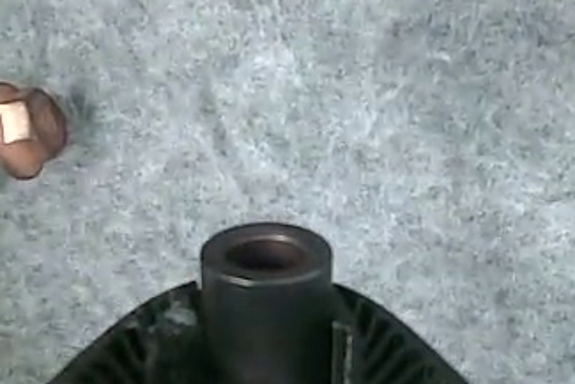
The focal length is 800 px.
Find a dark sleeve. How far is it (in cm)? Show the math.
Location: (269, 292)
Edge pixels: (209, 354), (331, 354)
Span in the image = 331 - 209 = 122 px
True span ≈ 1.9 cm
Depth = focal length · true span / span in the image = 800 · 1.9 / 122 = 12.5 cm
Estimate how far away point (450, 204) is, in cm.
17.4
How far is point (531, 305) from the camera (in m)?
0.182
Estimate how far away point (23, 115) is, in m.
0.158
